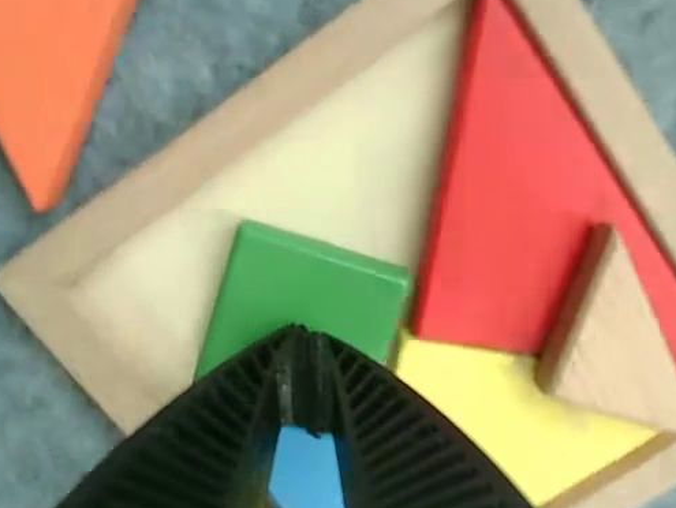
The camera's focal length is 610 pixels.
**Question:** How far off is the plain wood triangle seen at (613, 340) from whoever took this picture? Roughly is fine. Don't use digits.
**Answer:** four inches

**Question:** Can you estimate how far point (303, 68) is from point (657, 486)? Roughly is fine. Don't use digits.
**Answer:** four inches

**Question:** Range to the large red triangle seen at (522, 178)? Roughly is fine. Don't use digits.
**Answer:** four inches

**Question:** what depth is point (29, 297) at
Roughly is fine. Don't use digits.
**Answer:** five inches

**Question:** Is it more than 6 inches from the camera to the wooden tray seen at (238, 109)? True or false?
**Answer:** false

